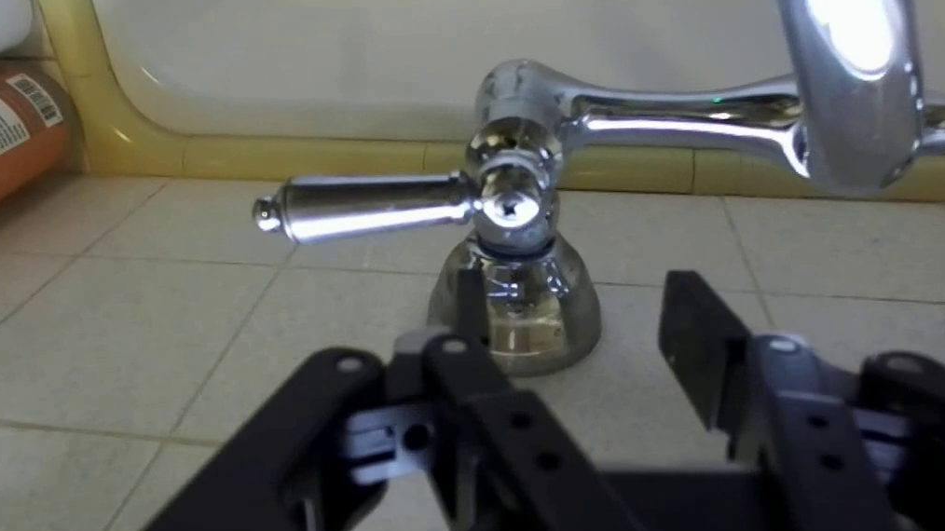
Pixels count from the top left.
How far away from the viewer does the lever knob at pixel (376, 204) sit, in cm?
18.6cm.
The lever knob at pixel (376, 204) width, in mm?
16mm.
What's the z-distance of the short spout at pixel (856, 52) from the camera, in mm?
160mm.
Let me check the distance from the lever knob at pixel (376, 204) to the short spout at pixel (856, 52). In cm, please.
12.3cm.
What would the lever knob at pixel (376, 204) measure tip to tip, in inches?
2.5in.
